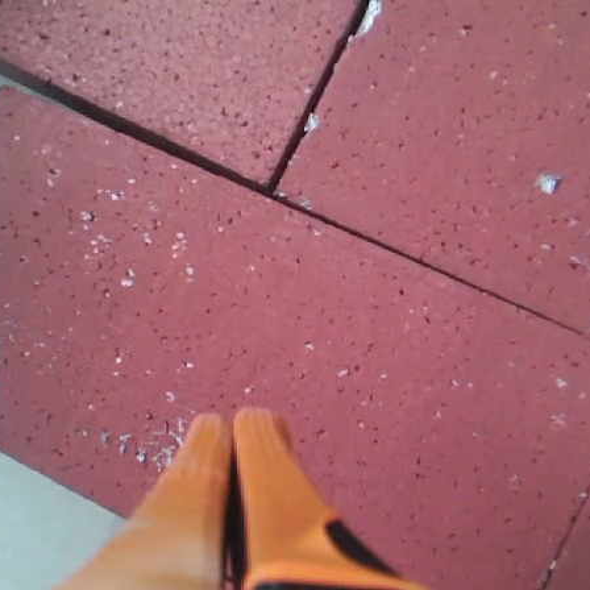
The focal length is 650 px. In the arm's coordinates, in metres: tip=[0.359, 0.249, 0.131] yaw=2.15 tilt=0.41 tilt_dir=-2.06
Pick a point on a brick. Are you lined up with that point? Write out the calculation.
Brick: pixel (102, 293)
Spot straight below the gripper: (292, 385)
Offset right in the picture ≈ -0.068 m
Offset up in the picture ≈ 0.029 m
Picture right, in the arm's axes = (cos(yaw), sin(yaw)) = (cos(2.15), sin(2.15)) = (-0.547, 0.837)
Picture up, in the arm's axes = (-sin(yaw), cos(yaw)) = (-0.837, -0.547)
Move = offset right × picture right + offset up × picture up = -0.068 × (-0.547, 0.837) + 0.029 × (-0.837, -0.547) = (0.013, -0.073) m
Target = tip + move = (0.359, 0.249) + (0.013, -0.073) = (0.372, 0.176) m
Length of the move = √(0.013² + (-0.073)²) = 0.074 m
Lined up (within 0.02 m)? 0.074 ≥ 0.02, so no
